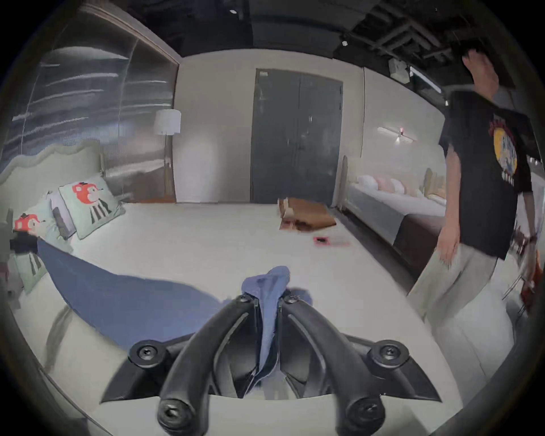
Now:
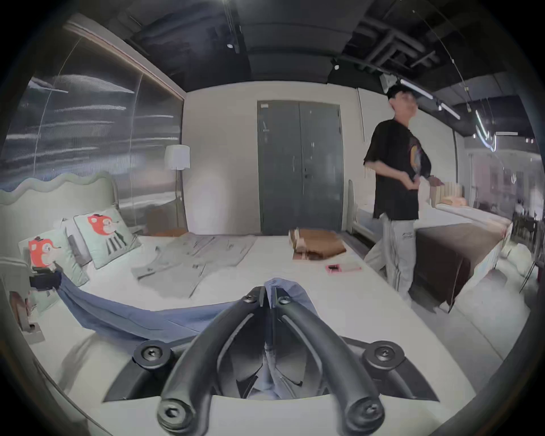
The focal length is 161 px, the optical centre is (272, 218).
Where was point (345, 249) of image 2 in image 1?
[335, 223]
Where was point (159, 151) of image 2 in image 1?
[150, 117]
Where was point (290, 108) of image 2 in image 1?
[290, 79]
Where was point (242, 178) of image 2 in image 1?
[234, 146]
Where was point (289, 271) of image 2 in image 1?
[276, 243]
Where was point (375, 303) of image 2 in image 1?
[363, 281]
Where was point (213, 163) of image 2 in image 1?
[205, 129]
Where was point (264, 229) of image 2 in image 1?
[253, 199]
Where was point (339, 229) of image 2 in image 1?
[330, 204]
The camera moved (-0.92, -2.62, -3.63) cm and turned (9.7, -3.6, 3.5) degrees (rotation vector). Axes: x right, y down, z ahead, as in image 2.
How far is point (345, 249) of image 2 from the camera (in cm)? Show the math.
In image 1: (335, 223)
Lens distortion: too large to triangulate
Estimated depth ≈ 80.1 cm
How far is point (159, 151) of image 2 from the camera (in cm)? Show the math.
In image 1: (150, 117)
Lens distortion: too large to triangulate
Estimated depth ≈ 185.5 cm
